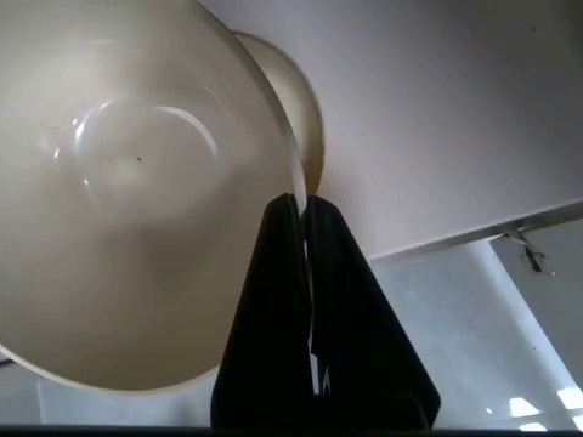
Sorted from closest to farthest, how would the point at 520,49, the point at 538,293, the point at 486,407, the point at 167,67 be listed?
the point at 167,67 < the point at 520,49 < the point at 538,293 < the point at 486,407

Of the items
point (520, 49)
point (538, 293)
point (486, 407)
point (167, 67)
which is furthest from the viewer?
point (486, 407)

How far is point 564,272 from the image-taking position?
276mm

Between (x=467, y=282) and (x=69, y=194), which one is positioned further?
(x=467, y=282)

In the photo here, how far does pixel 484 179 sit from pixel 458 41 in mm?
69

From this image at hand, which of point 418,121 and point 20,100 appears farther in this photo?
point 418,121

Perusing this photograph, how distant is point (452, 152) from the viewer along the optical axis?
0.19 metres

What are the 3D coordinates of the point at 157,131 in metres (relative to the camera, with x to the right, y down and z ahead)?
(-0.056, -0.036, 0.163)

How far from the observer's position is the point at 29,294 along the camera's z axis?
0.15m

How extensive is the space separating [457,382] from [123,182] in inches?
20.84

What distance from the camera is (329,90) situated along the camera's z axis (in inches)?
8.42

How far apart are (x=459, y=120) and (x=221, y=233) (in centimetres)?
12.4

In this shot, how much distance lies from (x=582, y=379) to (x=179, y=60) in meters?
0.41

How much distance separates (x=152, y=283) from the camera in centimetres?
16.8

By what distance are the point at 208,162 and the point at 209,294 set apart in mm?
54

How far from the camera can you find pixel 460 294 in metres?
0.55

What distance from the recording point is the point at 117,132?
164 mm

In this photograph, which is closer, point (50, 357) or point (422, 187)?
point (50, 357)

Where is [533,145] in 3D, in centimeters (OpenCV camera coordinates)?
(10.7, -3.3, 18.2)

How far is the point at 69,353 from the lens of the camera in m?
0.15

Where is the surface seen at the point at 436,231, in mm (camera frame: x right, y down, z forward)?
(67, 6, 190)

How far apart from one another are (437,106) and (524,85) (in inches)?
1.46

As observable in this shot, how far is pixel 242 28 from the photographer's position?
233mm
